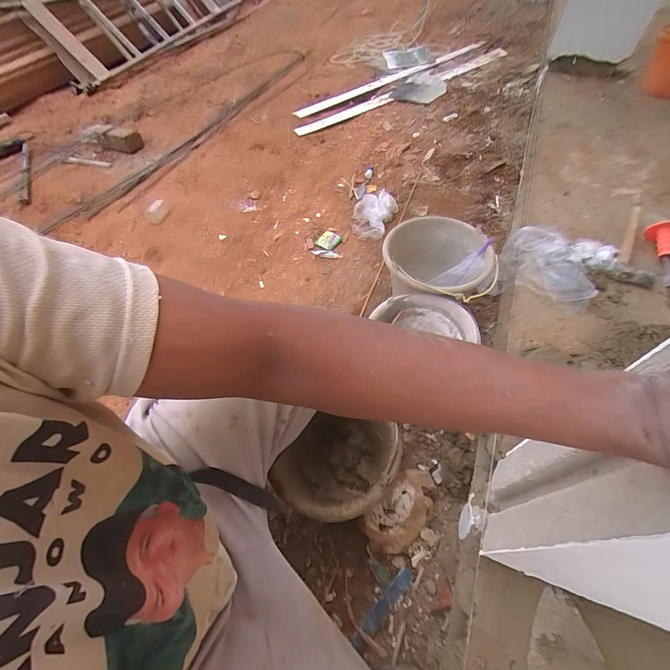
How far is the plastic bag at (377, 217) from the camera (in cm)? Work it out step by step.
Opposite edges: (377, 191), (377, 239)
Actual size parallel to the image plane ≈ 17.6 cm
Size in pixels = 239 − 191 = 48 px
Focal length ≈ 340 px
Depth = focal length × actual size / size in pixels = 340 × 17.6 / 48 = 124.7 cm
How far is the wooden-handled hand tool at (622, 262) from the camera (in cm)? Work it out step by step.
Opposite edges: (634, 207), (634, 286)
Actual size parallel to the image plane ≈ 21.9 cm
Size in pixels = 286 − 207 = 79 px
Depth = focal length × actual size / size in pixels = 340 × 21.9 / 79 = 94.3 cm
